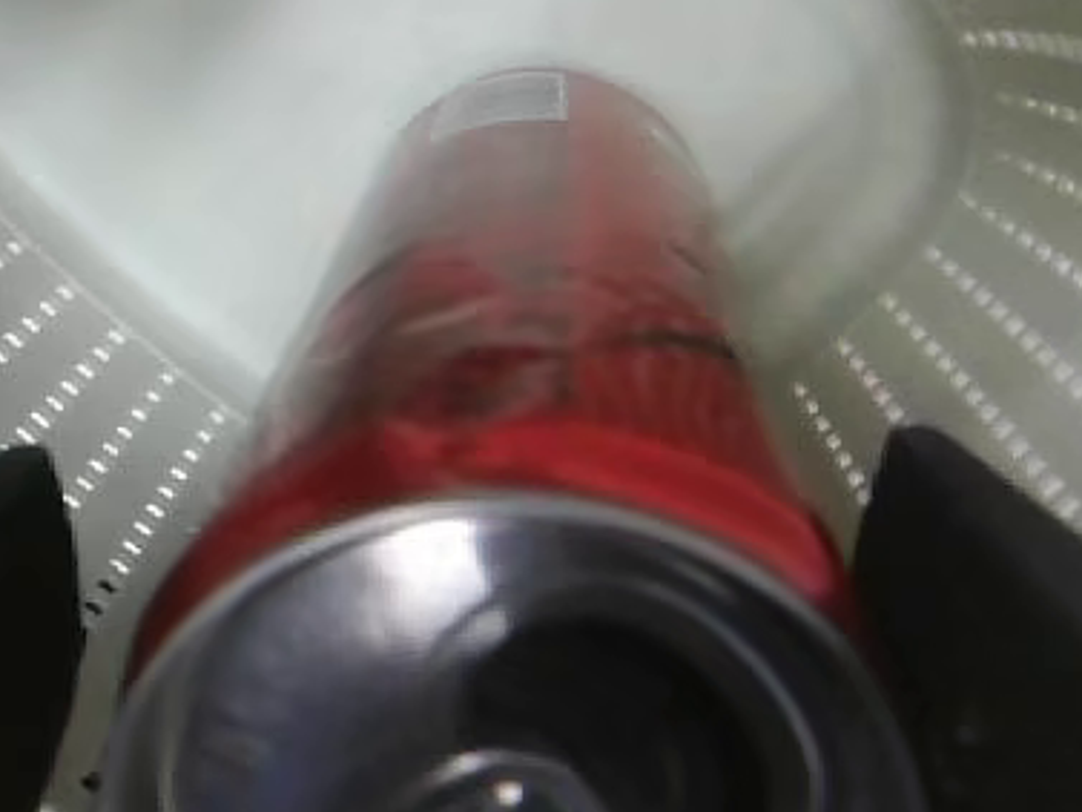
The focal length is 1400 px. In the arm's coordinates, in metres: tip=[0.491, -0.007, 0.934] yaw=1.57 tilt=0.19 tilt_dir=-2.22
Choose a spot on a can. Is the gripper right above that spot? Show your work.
Can: pixel (408, 727)
Spot straight below the gripper: (469, 556)
Error right in the image ≈ 0.000 m
Error up in the image ≈ 0.007 m, ignoring height (the point only appears below the landing spot because of the viewpoint)
Image right, in the arm's axes = (cos(yaw), sin(yaw)) = (cos(1.57), sin(1.57)) = (0.001, 1.000)
Image up, in the arm's axes = (-sin(yaw), cos(yaw)) = (-1.000, 0.001)
Move = error right × image right + error up × image up = 0.000 × (0.001, 1.000) + 0.007 × (-1.000, 0.001) = (-0.007, 0.000) m
Goal = tip + move = (0.491, -0.007) + (-0.007, 0.000) = (0.484, -0.007) m
Length of the move = √((-0.007)² + 0.000²) = 0.007 m
Lined up (within 0.02 m)? 0.007 < 0.02, so yes
